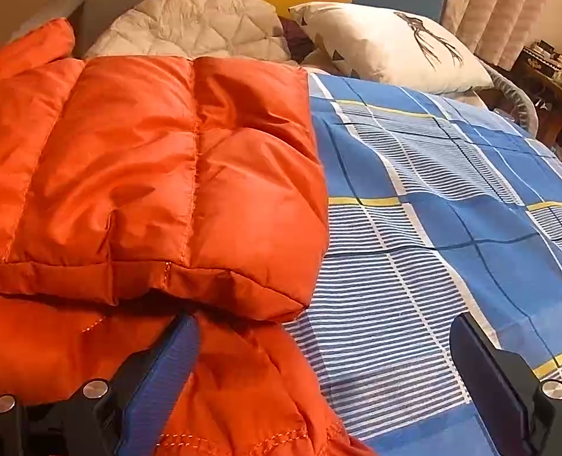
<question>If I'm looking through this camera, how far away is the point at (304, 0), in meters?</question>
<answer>0.839</answer>
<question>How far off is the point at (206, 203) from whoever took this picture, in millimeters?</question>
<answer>121</answer>
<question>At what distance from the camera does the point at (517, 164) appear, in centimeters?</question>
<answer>37.3</answer>
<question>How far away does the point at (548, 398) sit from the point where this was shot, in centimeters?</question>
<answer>5.6</answer>
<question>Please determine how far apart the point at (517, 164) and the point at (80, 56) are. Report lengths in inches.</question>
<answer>38.7</answer>
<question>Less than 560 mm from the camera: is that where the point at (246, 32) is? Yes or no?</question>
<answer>No</answer>
